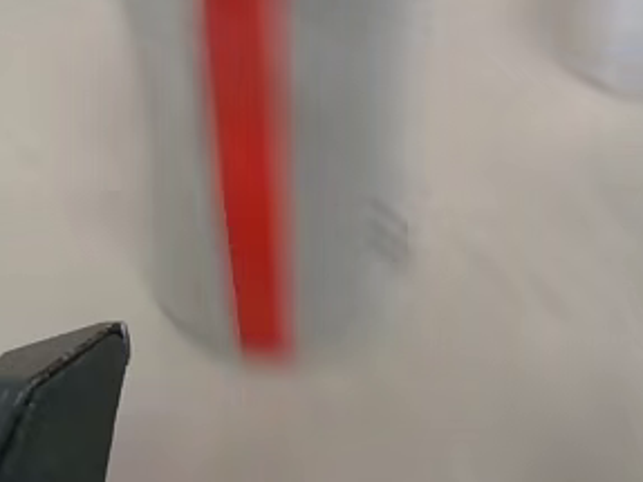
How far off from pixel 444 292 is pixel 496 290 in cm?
1.0

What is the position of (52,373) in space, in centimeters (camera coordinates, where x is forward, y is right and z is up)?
(8.0, -2.4, -1.2)

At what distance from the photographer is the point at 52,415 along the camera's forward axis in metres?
0.078

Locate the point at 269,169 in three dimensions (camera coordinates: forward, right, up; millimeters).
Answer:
(136, -8, 11)

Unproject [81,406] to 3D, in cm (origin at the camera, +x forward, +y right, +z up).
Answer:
(8.6, -2.3, -1.6)

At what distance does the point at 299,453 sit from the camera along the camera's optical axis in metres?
0.147

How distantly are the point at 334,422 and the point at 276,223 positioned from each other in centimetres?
3.6

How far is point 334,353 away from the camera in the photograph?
0.162 metres

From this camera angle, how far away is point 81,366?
8.7 centimetres

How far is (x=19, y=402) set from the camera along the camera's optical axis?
74 mm

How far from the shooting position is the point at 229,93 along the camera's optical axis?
0.121 meters

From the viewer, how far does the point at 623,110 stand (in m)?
0.212

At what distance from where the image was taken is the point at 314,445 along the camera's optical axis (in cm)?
14.8

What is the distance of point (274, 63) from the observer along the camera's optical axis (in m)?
0.122
